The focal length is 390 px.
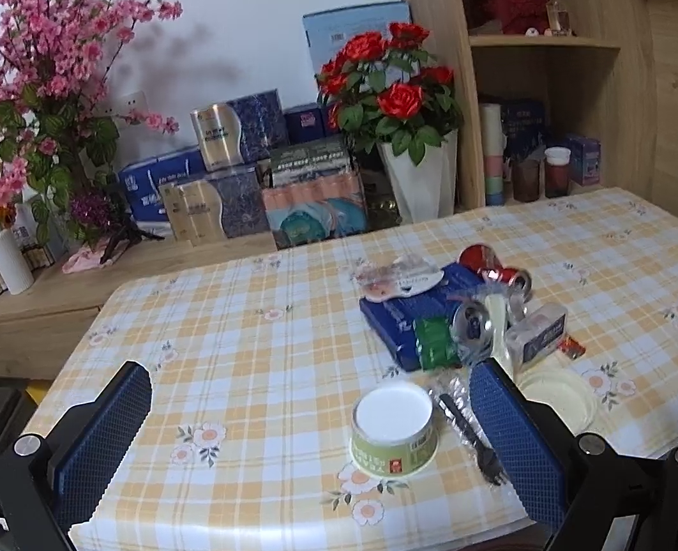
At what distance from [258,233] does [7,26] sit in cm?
87.6

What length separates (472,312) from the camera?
0.390 meters

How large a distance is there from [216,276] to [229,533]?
1.667ft

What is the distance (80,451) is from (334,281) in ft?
1.861

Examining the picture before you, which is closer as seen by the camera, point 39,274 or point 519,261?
point 519,261

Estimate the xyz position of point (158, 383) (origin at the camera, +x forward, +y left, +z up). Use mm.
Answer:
(472, 238, -148)

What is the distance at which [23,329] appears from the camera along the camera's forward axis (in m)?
0.825

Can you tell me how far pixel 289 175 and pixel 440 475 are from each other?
2.305 ft

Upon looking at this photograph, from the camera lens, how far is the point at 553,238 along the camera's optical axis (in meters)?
0.625

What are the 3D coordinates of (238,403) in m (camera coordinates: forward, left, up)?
(0.426, 0.113, -0.149)

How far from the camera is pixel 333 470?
335 mm

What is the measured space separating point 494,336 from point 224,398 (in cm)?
31.2

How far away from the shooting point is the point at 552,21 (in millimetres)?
668

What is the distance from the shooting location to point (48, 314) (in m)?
0.804

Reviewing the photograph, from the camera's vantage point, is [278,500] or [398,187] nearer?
[278,500]

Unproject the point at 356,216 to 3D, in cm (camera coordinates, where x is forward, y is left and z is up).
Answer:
(76.9, -3.5, 11.5)

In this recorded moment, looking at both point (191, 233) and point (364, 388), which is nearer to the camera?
point (364, 388)

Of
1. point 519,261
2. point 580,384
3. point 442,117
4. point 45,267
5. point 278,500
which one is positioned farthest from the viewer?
point 45,267

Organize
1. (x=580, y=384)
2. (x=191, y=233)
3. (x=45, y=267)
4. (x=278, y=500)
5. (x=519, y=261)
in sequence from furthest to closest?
(x=45, y=267), (x=191, y=233), (x=519, y=261), (x=580, y=384), (x=278, y=500)

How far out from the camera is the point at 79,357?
0.537 metres

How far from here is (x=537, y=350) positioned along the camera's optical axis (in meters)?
0.382

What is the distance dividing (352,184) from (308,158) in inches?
7.09

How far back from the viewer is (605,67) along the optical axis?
67.9 cm
